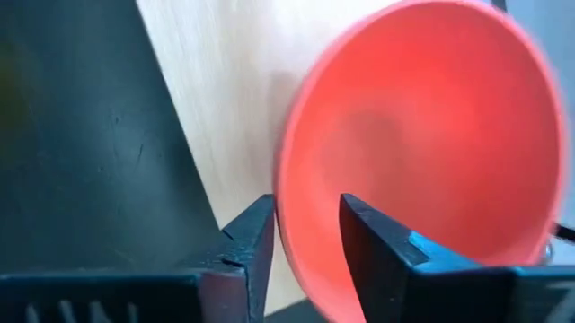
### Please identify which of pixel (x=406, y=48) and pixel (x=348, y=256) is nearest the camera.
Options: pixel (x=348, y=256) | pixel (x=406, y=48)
pixel (x=348, y=256)

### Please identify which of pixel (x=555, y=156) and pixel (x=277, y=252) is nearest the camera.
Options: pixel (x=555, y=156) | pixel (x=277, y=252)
pixel (x=555, y=156)

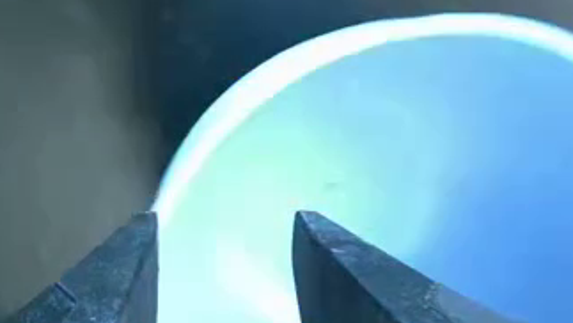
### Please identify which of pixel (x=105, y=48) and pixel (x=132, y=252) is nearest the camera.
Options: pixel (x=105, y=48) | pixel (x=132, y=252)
pixel (x=132, y=252)

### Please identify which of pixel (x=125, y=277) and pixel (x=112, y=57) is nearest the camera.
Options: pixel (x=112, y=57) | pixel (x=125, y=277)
pixel (x=125, y=277)

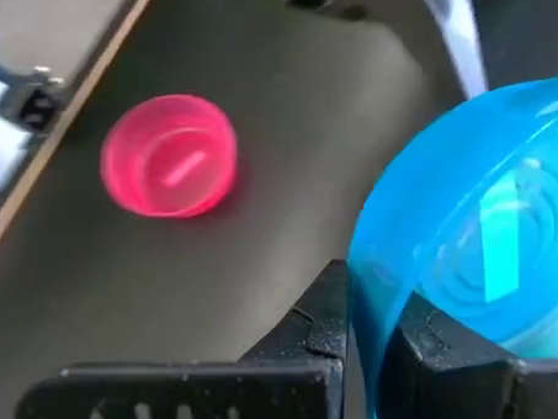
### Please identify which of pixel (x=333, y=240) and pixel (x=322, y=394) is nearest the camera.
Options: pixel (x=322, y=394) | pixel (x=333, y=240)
pixel (x=322, y=394)

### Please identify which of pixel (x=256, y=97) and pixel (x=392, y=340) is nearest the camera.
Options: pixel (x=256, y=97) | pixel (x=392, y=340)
pixel (x=392, y=340)

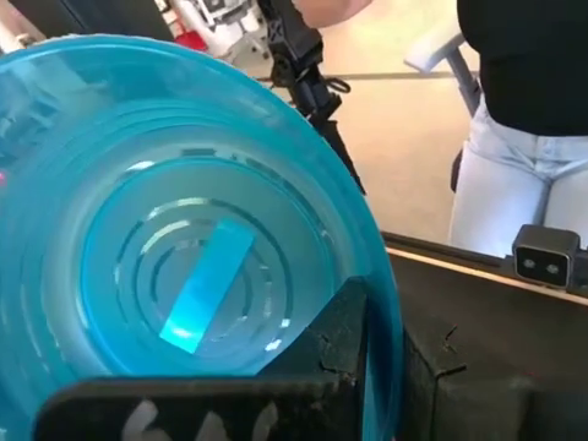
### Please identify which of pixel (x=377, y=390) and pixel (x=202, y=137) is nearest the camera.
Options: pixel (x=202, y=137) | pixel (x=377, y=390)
pixel (x=377, y=390)

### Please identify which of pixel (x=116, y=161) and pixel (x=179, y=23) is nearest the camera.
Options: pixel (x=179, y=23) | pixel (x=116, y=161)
pixel (x=116, y=161)

